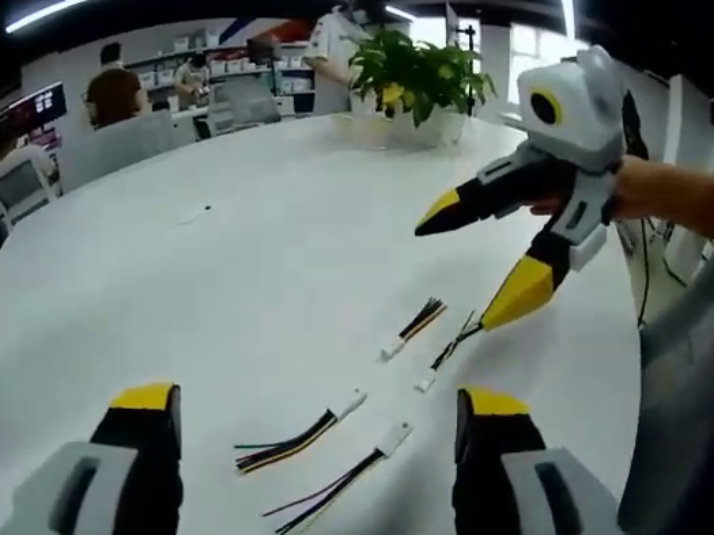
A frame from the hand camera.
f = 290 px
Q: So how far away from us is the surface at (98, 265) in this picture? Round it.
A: 0.26 m
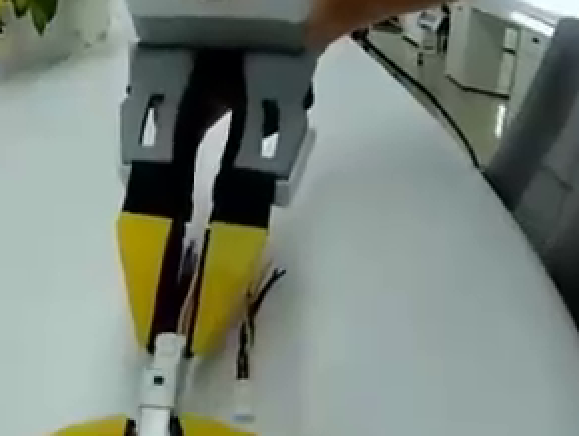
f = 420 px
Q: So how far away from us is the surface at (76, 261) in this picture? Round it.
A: 0.22 m
